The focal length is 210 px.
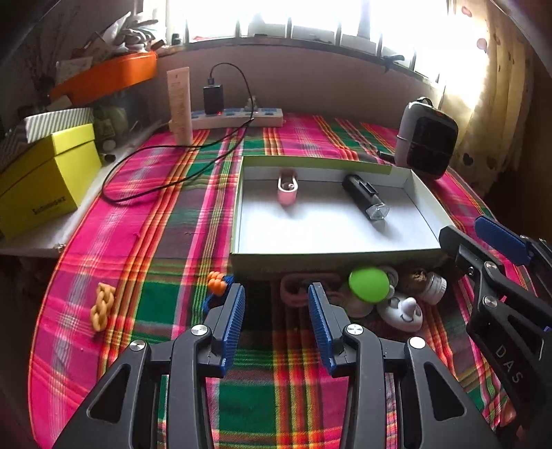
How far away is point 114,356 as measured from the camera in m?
0.11

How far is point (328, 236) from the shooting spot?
0.672 ft

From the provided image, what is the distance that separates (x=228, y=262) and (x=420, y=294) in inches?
6.79

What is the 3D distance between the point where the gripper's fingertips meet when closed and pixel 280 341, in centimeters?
4.1

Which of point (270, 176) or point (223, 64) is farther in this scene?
point (223, 64)

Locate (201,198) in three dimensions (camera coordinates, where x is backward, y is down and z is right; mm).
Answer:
(-235, -42, -86)

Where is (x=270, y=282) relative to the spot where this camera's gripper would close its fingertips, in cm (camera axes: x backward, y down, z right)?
(-3.8, 0.4, -0.4)

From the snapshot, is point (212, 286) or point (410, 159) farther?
point (410, 159)

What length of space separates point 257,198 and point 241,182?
1.00 inches

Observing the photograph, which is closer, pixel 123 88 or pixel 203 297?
pixel 203 297

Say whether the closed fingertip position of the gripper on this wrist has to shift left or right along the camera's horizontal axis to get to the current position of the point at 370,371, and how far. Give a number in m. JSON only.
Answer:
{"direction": "right", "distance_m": 0.031}

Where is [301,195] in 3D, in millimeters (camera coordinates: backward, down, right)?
(-244, -45, 30)

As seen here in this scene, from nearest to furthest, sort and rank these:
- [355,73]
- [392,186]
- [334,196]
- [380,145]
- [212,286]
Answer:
1. [212,286]
2. [334,196]
3. [392,186]
4. [380,145]
5. [355,73]

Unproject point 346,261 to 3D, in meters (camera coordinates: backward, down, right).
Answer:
(-0.153, 0.020, 0.053)

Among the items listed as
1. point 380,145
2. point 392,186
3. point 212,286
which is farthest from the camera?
point 380,145

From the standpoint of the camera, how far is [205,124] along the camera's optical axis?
0.39m

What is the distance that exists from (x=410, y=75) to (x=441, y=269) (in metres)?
0.66

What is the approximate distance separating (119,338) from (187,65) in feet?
2.01

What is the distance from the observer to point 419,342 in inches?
2.42

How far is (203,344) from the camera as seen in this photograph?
0.234 feet

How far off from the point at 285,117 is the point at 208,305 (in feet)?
1.56

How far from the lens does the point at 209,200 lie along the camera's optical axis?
0.23 m

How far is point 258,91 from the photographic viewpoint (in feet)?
1.58

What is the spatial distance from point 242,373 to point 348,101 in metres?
0.66

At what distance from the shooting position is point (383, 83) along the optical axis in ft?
1.52

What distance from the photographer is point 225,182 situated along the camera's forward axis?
0.846ft

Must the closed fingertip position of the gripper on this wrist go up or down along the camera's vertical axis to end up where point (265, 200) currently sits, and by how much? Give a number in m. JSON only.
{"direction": "up", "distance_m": 0.073}
